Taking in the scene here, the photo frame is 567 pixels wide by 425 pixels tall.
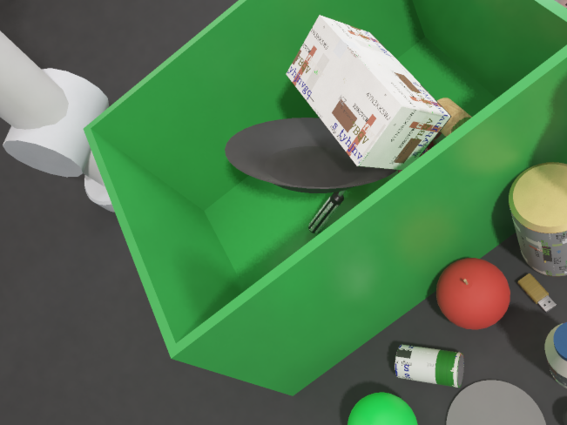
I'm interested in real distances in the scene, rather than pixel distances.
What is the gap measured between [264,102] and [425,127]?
279 millimetres

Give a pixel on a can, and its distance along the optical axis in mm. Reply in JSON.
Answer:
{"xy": [553, 218], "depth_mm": 439}

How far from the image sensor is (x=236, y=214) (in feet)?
2.45

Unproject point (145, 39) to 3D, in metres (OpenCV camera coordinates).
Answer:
(-0.252, -0.316, 1.017)

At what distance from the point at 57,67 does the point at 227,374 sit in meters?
0.85

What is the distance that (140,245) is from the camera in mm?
506

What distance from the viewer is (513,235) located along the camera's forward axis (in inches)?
22.40

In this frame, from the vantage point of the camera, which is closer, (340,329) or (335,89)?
(335,89)

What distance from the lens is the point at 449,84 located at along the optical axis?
678 mm

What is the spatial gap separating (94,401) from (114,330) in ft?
0.31

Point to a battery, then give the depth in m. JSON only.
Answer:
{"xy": [429, 365], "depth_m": 0.522}

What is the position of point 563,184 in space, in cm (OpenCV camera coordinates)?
(23.3, -2.4, 44.6)

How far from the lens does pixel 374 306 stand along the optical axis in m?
0.54

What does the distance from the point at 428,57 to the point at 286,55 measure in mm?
196

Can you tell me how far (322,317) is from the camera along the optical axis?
502mm

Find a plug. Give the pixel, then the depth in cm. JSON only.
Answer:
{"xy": [536, 293], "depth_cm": 52.7}

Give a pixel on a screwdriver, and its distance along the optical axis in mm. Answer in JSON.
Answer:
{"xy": [327, 212], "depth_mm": 635}

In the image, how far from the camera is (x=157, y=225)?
577 mm

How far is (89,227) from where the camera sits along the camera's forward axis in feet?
2.86
